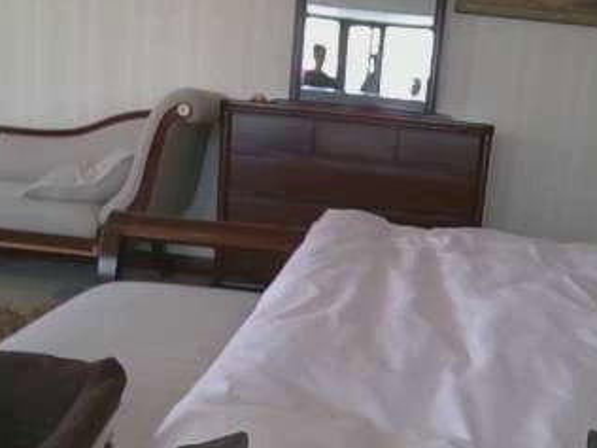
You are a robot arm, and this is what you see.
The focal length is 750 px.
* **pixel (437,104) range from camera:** 358.7 cm
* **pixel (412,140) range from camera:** 315.2 cm
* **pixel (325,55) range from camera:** 358.7 cm
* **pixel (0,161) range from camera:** 371.6 cm
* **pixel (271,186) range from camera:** 324.0 cm
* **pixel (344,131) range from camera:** 317.9 cm
